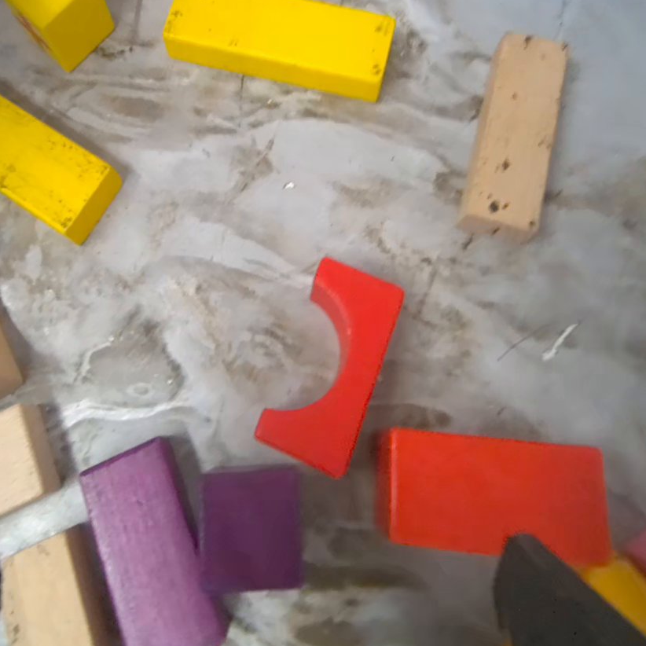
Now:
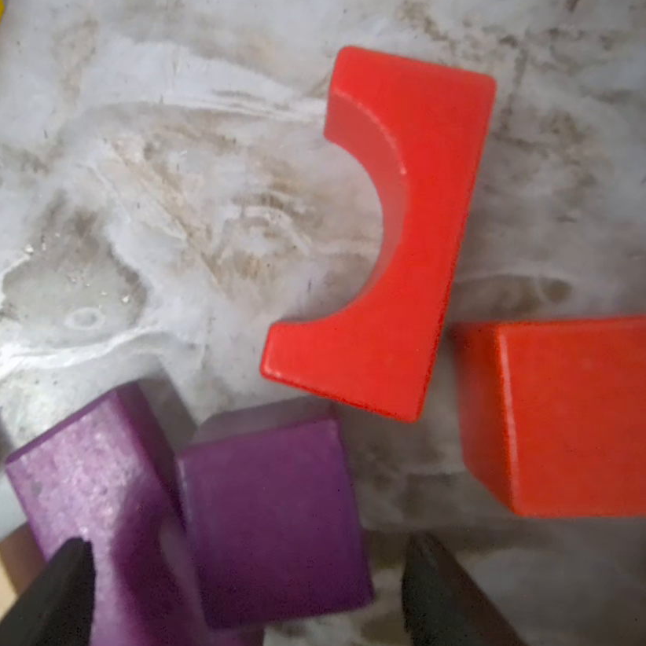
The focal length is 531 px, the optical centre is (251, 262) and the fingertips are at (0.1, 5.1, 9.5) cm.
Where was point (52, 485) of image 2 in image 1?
[109, 495]
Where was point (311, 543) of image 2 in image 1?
[271, 545]
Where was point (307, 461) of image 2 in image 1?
[277, 494]
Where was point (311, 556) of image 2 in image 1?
[270, 553]
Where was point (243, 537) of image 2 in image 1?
[231, 536]
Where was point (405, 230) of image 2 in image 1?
[346, 367]
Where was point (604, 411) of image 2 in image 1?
[445, 487]
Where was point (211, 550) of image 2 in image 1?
[211, 544]
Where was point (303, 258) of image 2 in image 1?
[287, 373]
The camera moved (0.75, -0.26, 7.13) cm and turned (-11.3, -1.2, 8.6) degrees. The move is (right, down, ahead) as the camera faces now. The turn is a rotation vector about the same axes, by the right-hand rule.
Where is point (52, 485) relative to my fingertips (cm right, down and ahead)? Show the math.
In image 1: (109, 495)
Lens distortion: small
Without the rotation = (109, 495) rotated by (11.3, 1.2, -8.6) degrees = (156, 394)
Parallax in x = 156 - 52 = 104 px
Pixels from centre = 156 - 251 = -95 px
Depth = (focal length * move right - pixels from centre * move ahead) / parallax = (531 * 0.75 - (-95) * 7.13) / 104 = (398.25 - (-677.35)) / 104 = 1075.6 / 104 = 10.3 cm
Right of the camera ~ -3.9 cm
Down from the camera ~ 4.1 cm
From the fingertips = (right, down, depth) - fingertips = (-3.9, 4.1, 10.3) - (0.1, 5.1, 9.5) = (-4.0, -1.0, 0.8) cm
Between the fingers? maybe
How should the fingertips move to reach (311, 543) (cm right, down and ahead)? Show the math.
In image 1: (271, 545)
Lens distortion: small, but non-square pixels can throw off triangulation
Depth ~ 8.8 cm
Right of the camera ~ 1.0 cm
Down from the camera ~ 4.4 cm
From the fingertips = (right, down, depth) - fingertips = (1.0, 4.4, 8.8) - (0.1, 5.1, 9.5) = (0.9, -0.7, -0.7) cm
Between the fingers? yes
